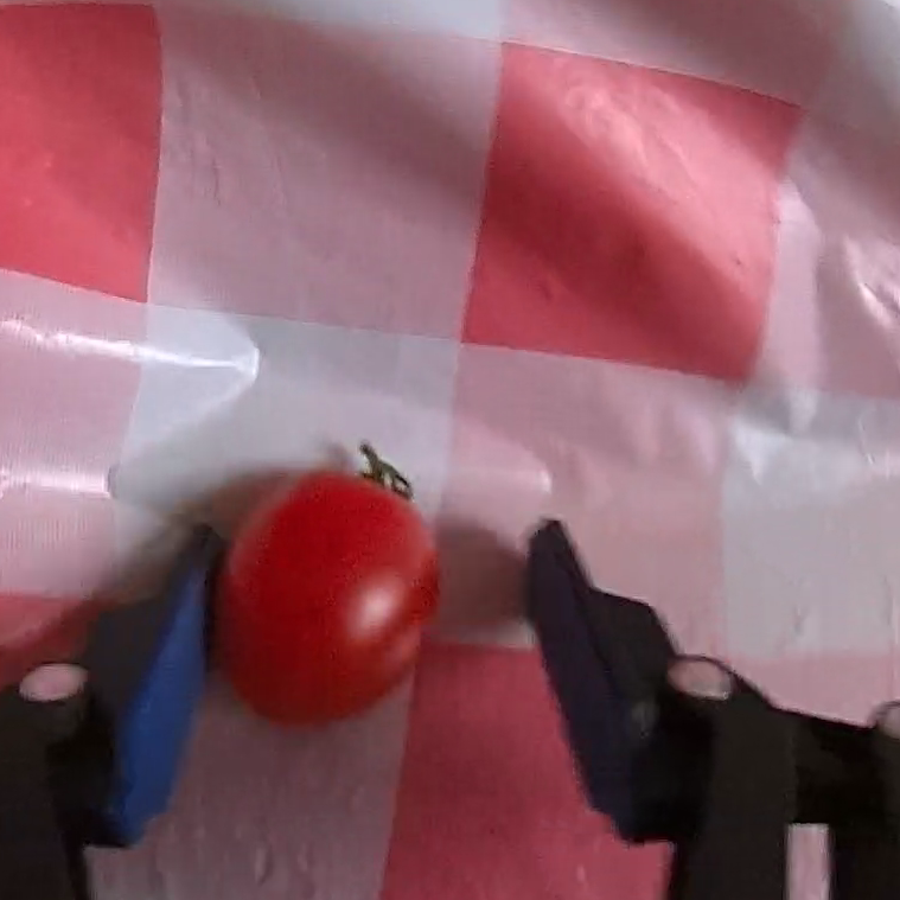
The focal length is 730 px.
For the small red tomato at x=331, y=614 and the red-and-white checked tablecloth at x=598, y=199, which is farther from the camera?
The red-and-white checked tablecloth.
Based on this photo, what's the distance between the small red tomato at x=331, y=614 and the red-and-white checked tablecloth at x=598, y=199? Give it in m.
Around 0.09 metres.
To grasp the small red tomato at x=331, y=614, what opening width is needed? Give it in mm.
Around 35 millimetres.
